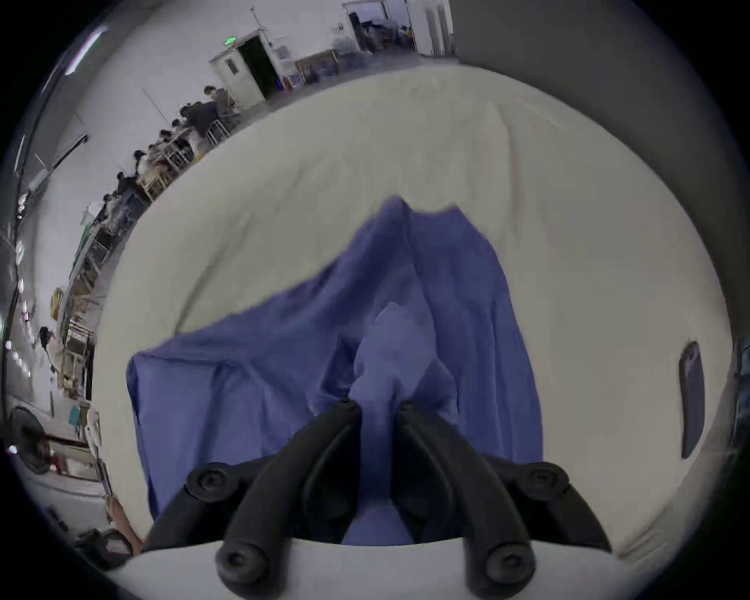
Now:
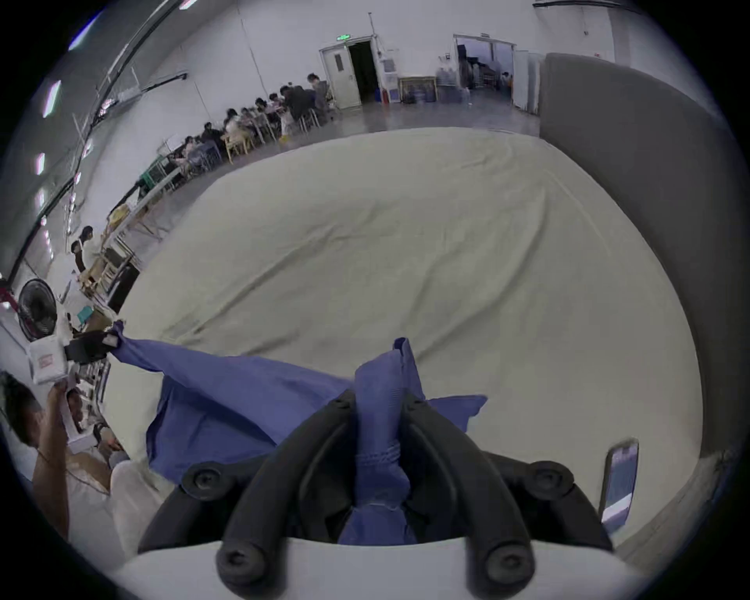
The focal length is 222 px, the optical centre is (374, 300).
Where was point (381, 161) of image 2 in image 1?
[295, 127]
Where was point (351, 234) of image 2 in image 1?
[277, 210]
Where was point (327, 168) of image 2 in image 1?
[236, 157]
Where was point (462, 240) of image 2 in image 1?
[426, 166]
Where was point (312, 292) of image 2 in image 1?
[246, 304]
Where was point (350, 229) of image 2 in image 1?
[275, 204]
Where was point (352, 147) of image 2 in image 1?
[260, 128]
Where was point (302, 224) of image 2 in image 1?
[218, 224]
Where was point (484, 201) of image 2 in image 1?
[431, 123]
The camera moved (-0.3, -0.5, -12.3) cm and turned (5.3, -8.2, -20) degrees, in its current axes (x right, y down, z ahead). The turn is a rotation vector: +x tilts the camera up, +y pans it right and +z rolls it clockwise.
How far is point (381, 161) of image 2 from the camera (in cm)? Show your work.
Same point in image 1: (295, 127)
Lens distortion: too large to triangulate
Estimated depth ≈ 63.9 cm
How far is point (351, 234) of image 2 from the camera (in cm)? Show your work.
Same point in image 1: (277, 210)
Lens distortion: too large to triangulate
Estimated depth ≈ 43.8 cm
